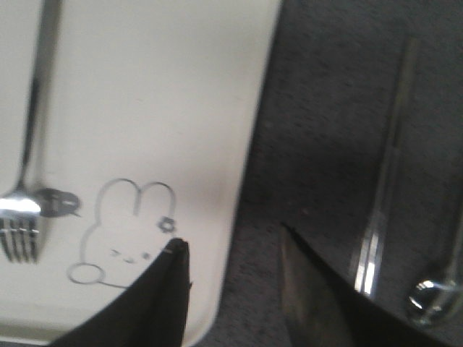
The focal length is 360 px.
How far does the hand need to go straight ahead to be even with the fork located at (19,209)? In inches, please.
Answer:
3.9 inches or so.
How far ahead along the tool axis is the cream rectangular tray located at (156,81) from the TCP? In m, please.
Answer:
Something like 0.132 meters.
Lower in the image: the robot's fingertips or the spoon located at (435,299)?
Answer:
In the image, the spoon located at (435,299) appears lower than the robot's fingertips.
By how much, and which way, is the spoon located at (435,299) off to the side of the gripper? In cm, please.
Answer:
It's 13.7 centimeters right.
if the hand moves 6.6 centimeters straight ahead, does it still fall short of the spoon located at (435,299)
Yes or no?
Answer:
Yes.
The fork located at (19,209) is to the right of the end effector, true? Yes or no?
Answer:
No.
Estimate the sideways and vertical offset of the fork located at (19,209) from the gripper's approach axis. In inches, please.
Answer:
Go 5.2 inches left and 1.3 inches down.
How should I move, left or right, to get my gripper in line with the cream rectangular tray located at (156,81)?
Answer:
My answer: left.
